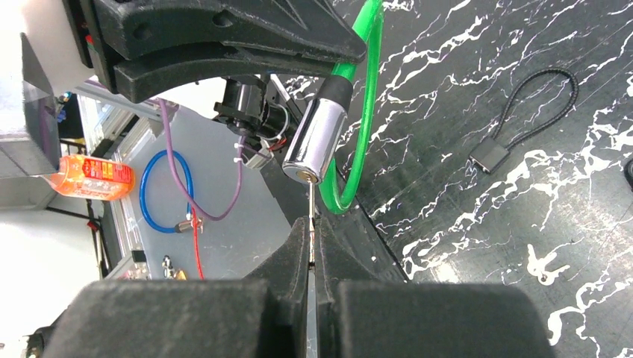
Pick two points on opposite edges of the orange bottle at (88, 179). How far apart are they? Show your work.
Real span ≈ 9.7 cm
Edges: (86, 198), (92, 158)
Span in pixels = √((92 - 86)² + (198 - 158)²) = 40 px
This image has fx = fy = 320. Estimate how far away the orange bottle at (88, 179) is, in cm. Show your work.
Distance from the camera = focal length · real span / span in pixels = 320 · 9.7 / 40 = 77.6 cm
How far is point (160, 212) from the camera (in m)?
0.735
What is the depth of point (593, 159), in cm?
33.9
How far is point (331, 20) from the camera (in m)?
0.170
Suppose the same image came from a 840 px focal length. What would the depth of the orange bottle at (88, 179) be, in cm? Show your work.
Distance from the camera = focal length · real span / span in pixels = 840 · 9.7 / 40 = 203.7 cm
